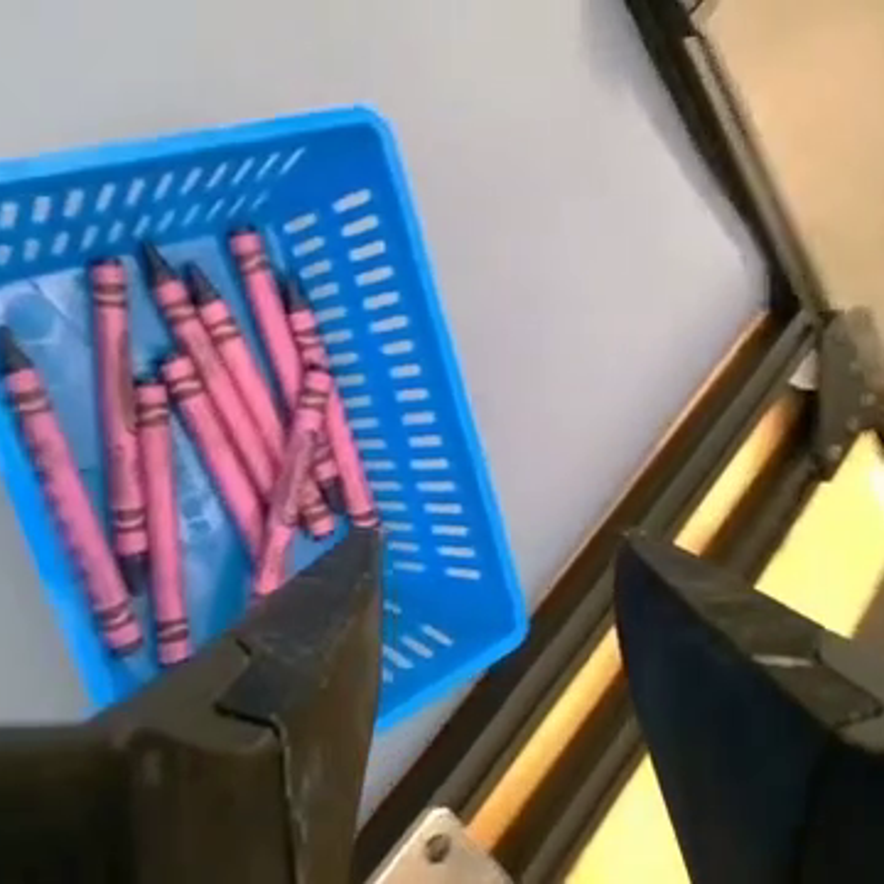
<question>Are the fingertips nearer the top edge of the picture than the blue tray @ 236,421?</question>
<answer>no</answer>
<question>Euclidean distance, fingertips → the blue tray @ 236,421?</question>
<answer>around 14.2 centimeters</answer>
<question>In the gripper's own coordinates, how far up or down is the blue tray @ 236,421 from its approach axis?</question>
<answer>down 2.0 centimeters</answer>
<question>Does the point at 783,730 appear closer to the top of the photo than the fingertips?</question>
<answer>no</answer>
